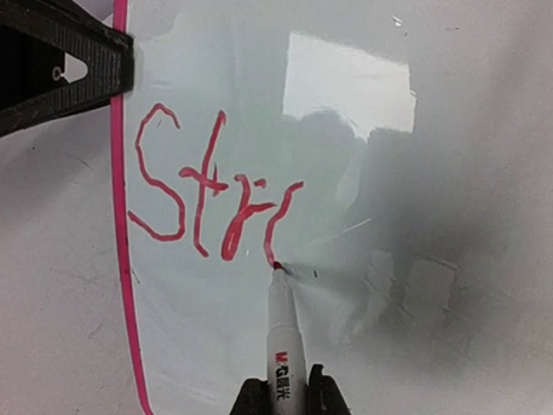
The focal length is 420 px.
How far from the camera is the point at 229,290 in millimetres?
162

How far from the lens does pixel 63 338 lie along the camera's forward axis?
0.30 meters

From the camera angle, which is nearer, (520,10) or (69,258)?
(520,10)

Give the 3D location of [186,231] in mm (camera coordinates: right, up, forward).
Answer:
(-34, -9, 158)

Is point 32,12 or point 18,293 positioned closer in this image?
point 32,12

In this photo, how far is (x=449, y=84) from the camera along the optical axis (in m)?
0.11

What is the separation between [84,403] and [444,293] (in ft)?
0.91

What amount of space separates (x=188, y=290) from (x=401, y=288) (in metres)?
0.09

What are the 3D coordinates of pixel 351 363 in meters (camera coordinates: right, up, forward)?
(0.029, -0.061, 0.154)

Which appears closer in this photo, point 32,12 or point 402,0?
point 402,0

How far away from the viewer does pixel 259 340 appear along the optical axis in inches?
6.54

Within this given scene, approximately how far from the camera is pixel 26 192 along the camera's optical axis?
15.53 inches

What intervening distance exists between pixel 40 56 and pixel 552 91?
0.20 meters

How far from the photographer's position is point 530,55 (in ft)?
0.31

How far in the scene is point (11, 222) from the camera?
14.81 inches

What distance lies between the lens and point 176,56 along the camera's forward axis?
13.3 cm

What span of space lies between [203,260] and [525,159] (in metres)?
0.12
